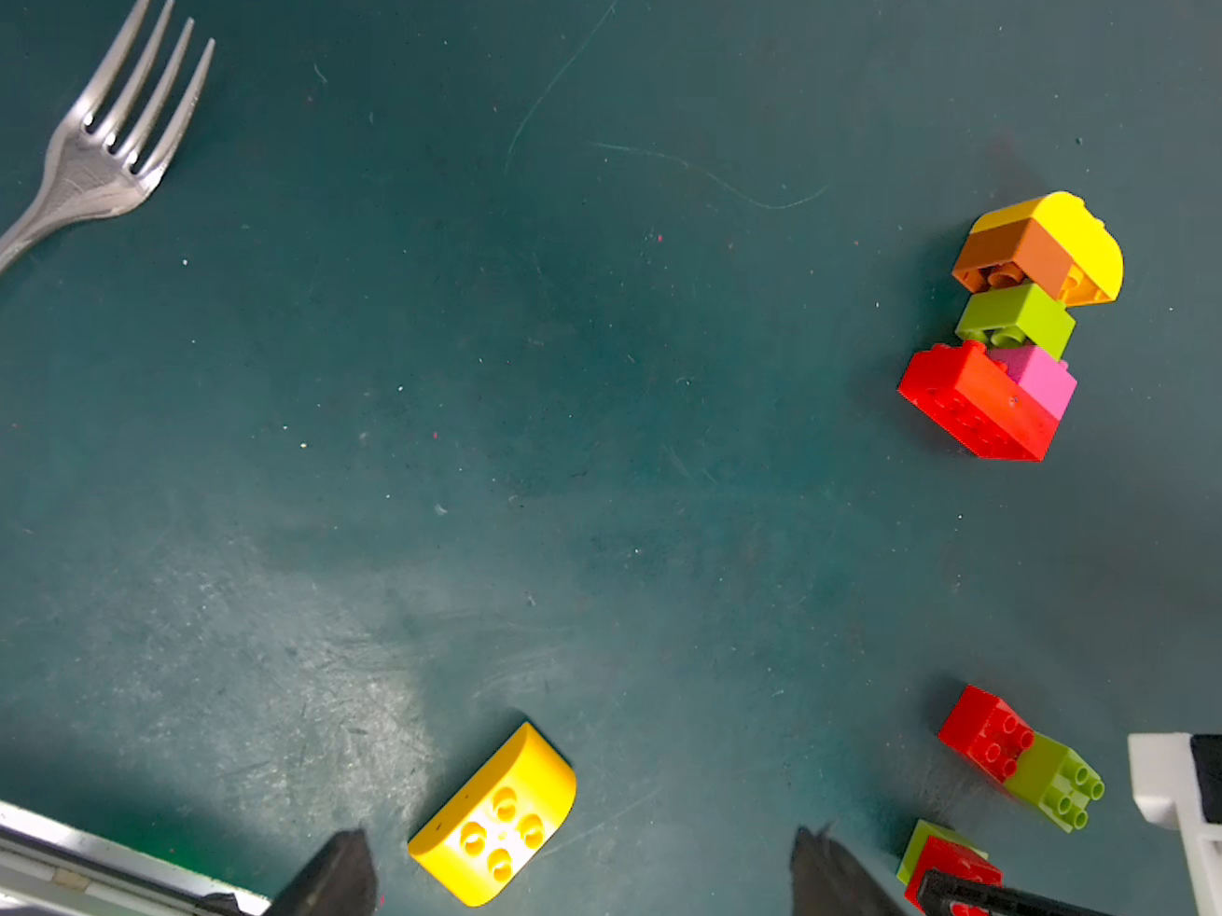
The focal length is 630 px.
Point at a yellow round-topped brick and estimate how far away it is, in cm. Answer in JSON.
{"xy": [506, 811], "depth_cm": 23.2}
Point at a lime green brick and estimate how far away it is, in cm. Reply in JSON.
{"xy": [1010, 317], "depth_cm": 26.3}
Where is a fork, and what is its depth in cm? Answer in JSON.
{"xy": [103, 177], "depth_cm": 18.7}
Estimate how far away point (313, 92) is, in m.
0.203
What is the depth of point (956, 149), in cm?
28.2
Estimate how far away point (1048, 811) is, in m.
0.301
